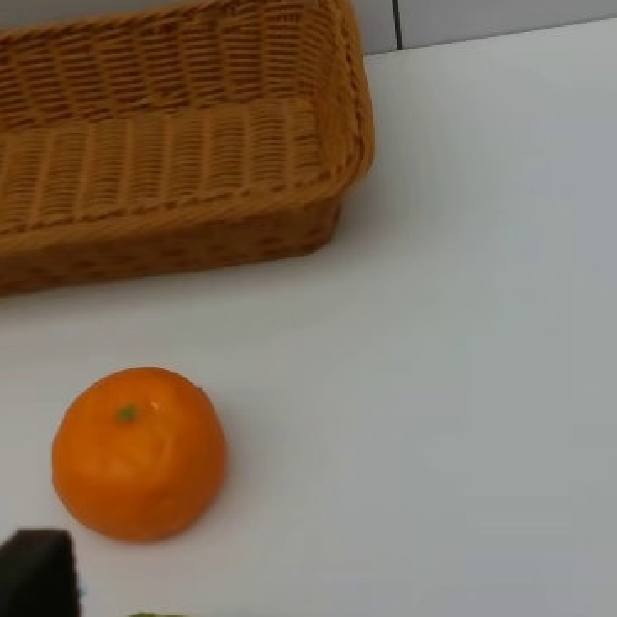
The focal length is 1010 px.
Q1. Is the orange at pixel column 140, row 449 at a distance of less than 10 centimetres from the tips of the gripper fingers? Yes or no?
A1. No.

